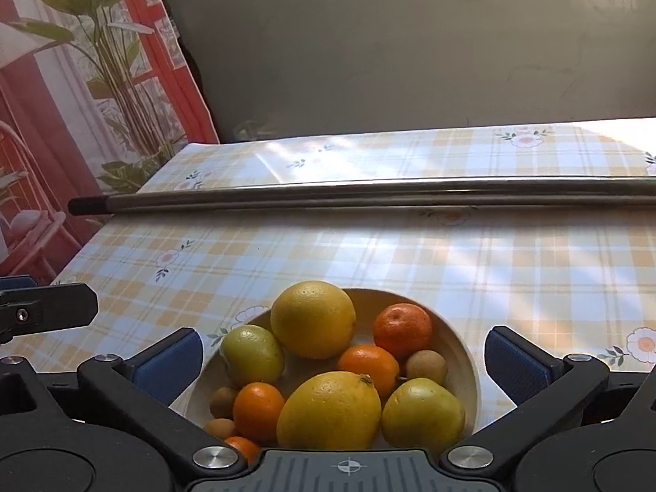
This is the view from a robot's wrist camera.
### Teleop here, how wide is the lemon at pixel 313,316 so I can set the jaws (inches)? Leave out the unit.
2.4

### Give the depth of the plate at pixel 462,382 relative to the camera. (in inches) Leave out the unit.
10.4

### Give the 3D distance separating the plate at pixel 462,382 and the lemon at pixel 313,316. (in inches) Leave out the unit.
4.4

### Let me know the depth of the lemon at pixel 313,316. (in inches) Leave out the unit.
12.0

